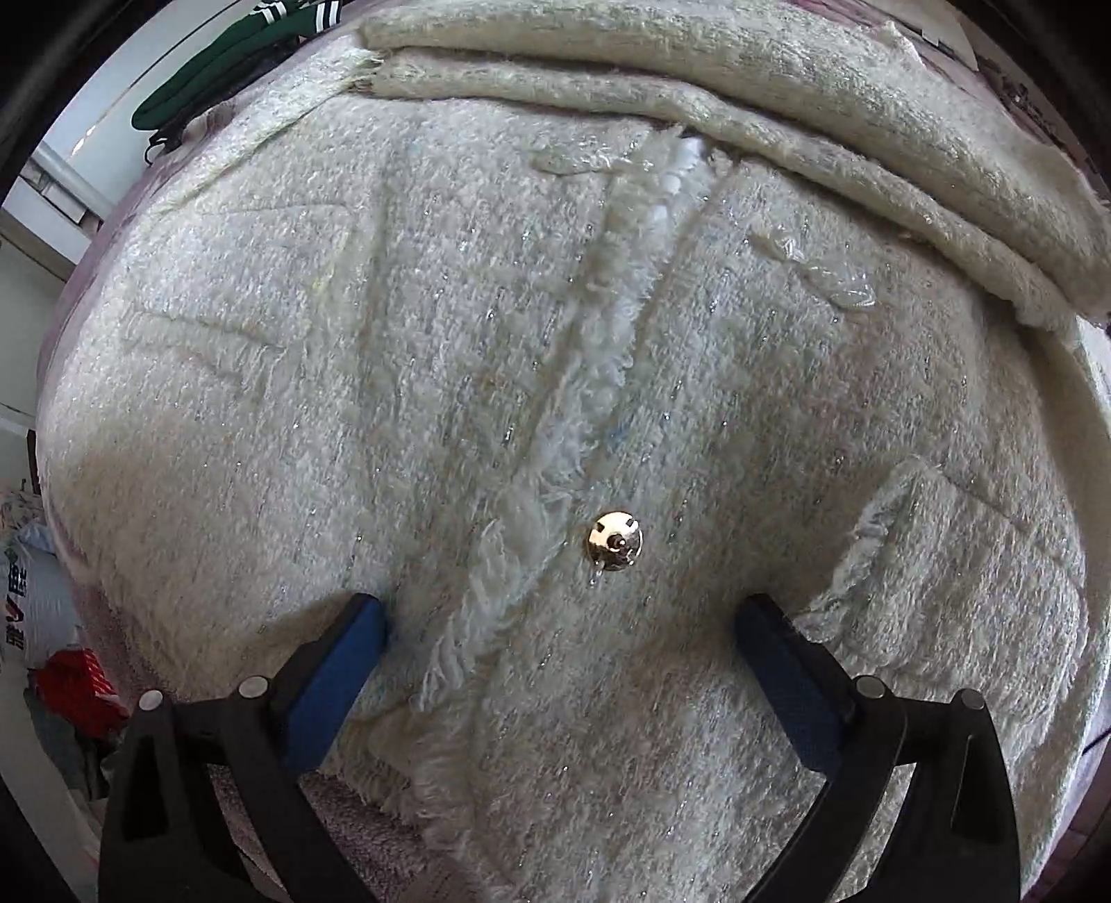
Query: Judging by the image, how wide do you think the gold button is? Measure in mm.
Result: Approximately 13 millimetres.
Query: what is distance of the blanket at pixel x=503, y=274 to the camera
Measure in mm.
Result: Approximately 107 millimetres.
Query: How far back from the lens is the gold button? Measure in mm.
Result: Approximately 98 millimetres.
